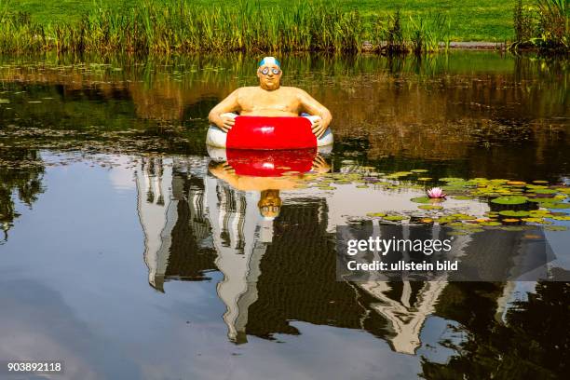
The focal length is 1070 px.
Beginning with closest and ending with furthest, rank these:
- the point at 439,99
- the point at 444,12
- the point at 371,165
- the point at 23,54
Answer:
1. the point at 371,165
2. the point at 439,99
3. the point at 23,54
4. the point at 444,12

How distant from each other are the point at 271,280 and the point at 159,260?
85cm

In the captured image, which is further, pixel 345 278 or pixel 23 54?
pixel 23 54

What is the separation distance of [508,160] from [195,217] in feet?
12.2

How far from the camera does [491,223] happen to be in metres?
7.44

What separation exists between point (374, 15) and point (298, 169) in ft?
69.9

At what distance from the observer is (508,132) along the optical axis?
12.3 m

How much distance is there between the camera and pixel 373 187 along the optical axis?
29.2 feet

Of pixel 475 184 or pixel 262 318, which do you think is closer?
pixel 262 318

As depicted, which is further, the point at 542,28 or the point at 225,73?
the point at 542,28

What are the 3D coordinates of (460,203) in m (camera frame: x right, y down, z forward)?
(1.33, 0.10, 8.16)

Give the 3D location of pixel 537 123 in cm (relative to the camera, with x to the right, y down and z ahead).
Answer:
(310, -82, 1316)

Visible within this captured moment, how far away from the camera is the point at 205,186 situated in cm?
904

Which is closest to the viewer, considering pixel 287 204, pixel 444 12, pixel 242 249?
pixel 242 249

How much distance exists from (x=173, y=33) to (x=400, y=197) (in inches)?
679

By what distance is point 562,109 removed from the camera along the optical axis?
14594 mm

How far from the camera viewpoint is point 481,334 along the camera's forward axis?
5215 mm

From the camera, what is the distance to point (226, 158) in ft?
34.4

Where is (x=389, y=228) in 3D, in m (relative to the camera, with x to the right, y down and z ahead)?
(0.72, 0.27, 7.39)

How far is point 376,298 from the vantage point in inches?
229

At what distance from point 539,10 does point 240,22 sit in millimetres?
7104

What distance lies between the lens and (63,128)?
502 inches

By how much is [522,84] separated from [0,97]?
334 inches
